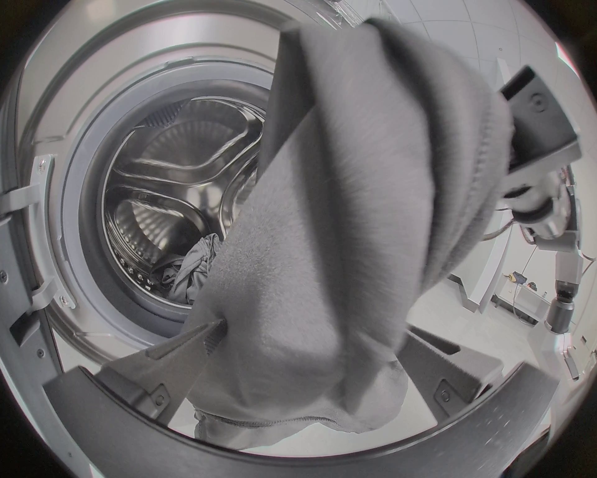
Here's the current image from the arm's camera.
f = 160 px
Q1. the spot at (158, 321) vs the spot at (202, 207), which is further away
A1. spot at (202, 207)

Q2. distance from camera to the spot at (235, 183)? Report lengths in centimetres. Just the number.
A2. 39.1

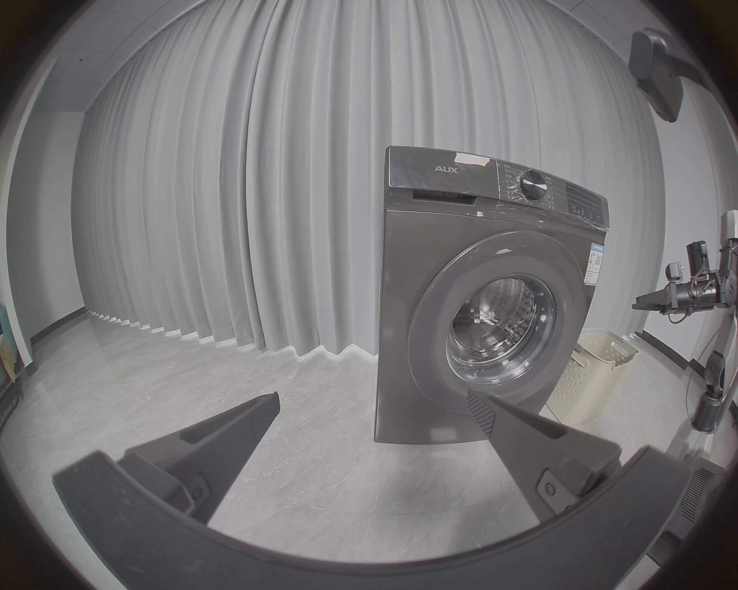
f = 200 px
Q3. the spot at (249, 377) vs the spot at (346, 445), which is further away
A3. spot at (249, 377)

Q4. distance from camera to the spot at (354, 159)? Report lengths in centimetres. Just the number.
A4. 77.7

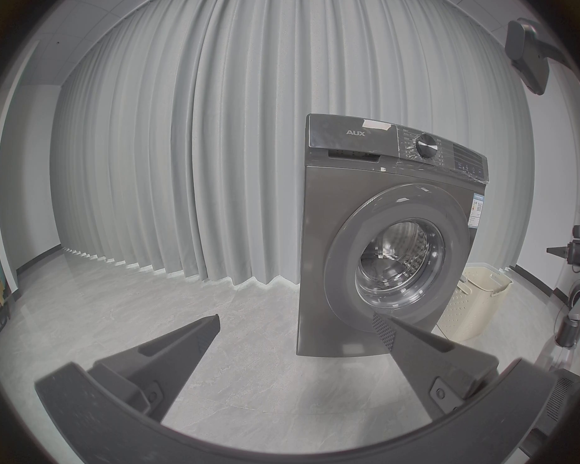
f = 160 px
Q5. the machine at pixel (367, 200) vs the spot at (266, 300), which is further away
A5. spot at (266, 300)

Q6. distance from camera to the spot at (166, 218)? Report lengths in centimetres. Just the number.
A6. 97.5

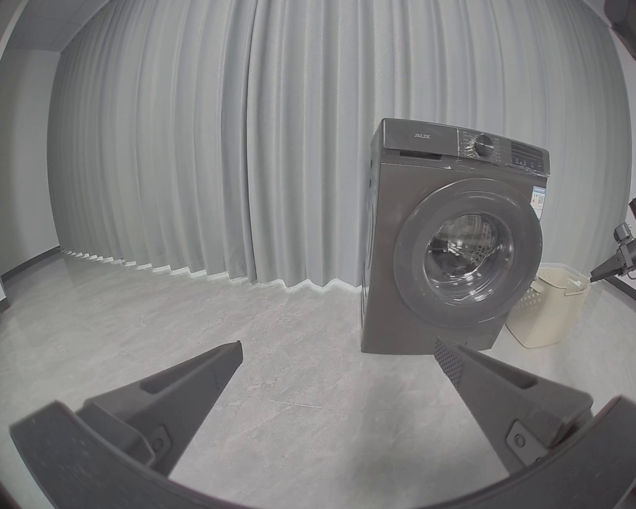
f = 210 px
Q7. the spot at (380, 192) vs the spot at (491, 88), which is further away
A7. spot at (491, 88)

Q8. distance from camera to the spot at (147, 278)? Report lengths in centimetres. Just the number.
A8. 132.6

